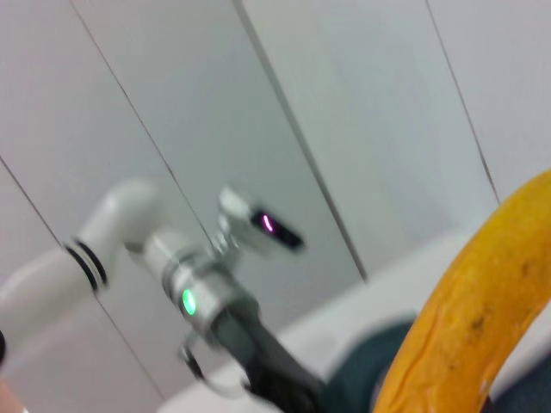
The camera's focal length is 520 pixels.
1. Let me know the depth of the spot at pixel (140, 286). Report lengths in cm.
149.5cm
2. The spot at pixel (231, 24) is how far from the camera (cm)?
126.4cm
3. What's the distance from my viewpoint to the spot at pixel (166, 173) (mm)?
1363mm
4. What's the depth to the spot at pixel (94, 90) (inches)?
50.1in
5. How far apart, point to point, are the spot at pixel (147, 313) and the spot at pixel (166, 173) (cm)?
44.6cm
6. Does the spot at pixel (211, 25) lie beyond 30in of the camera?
yes
